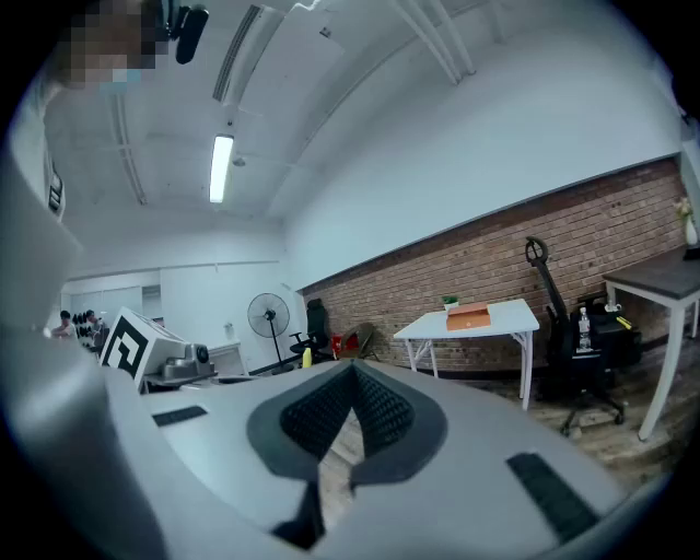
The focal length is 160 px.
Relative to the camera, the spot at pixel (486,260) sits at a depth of 1.2 m.
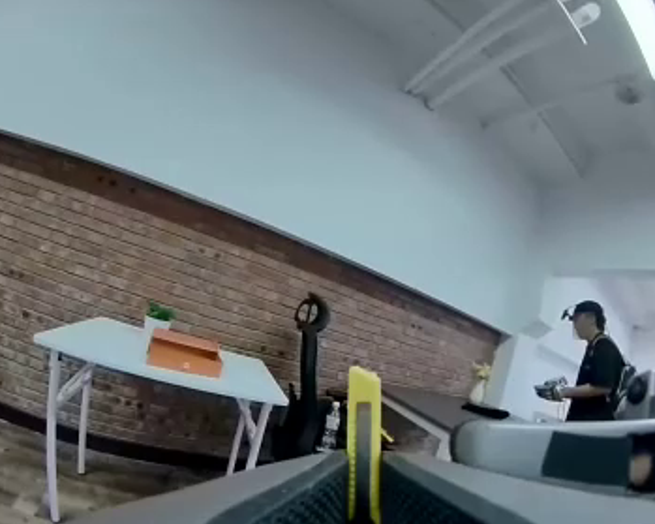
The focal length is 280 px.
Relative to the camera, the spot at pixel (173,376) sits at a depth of 0.8 m.
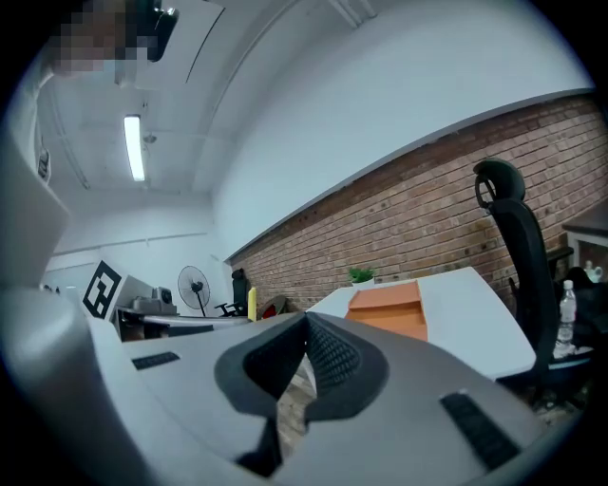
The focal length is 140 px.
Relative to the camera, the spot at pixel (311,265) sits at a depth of 1.3 m.
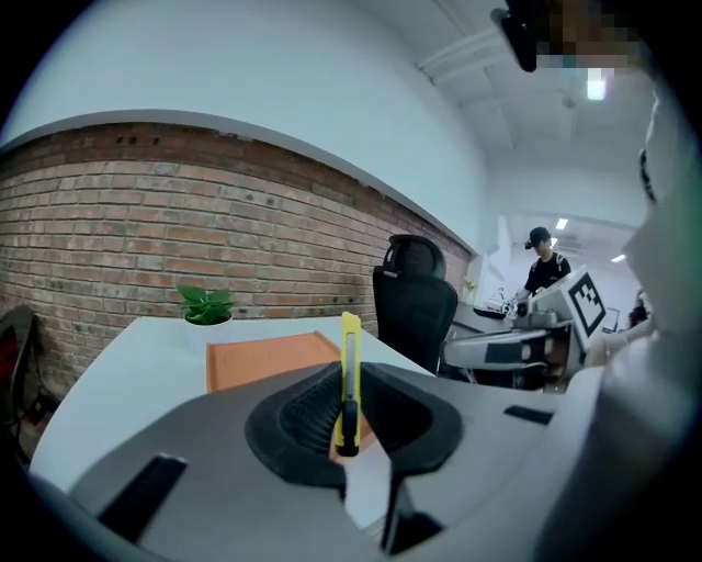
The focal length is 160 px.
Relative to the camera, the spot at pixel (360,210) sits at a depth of 0.9 m.
